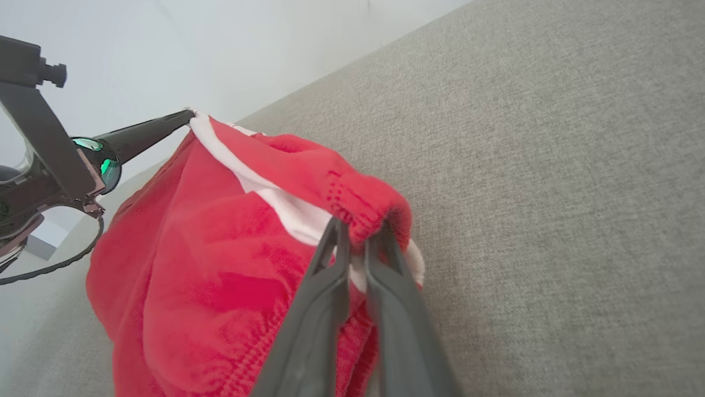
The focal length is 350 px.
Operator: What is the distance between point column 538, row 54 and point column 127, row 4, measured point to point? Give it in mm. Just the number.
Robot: 582
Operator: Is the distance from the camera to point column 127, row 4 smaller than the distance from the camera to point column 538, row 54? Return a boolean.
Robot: false
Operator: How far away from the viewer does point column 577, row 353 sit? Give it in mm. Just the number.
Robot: 93
